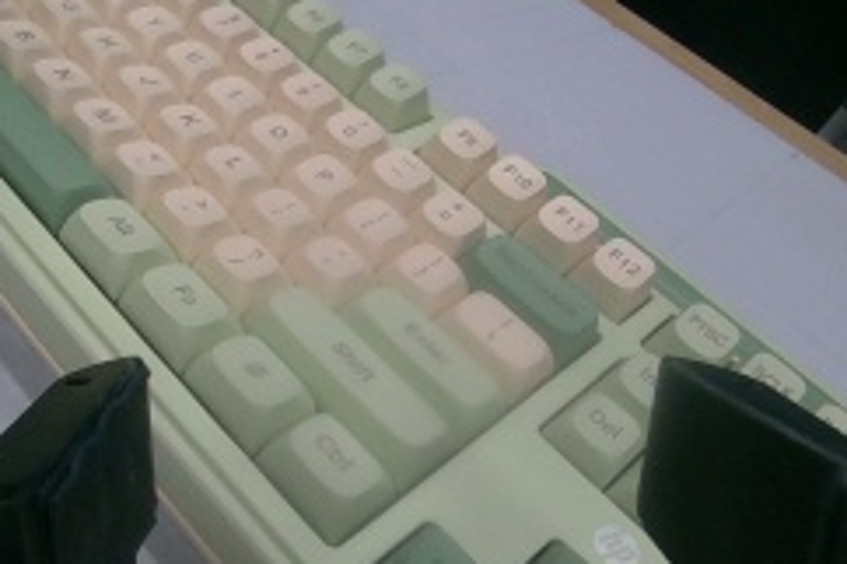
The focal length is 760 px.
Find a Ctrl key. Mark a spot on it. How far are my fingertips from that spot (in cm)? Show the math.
Where the fingertips would meet: pixel (398, 429), depth ~ 11.2 cm
Ctrl key: pixel (316, 464), depth ~ 14.3 cm
Ahead = object depth - fingertip depth = 14.3 - 11.2 = 3.1 cm
Right of the fingertips ~ -1.3 cm
Down from the fingertips ~ 0.8 cm
Distance = sqrt(ahead**2 + right**2 + down**2) = sqrt(3.1**2 + (-1.3)**2 + 0.8**2) = 3.5 cm
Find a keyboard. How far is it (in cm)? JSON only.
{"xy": [222, 204], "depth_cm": 18.6}
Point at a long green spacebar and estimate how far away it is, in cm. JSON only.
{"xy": [26, 148], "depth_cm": 17.5}
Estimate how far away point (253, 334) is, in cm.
16.4
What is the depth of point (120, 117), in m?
0.190
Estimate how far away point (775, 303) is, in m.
0.285
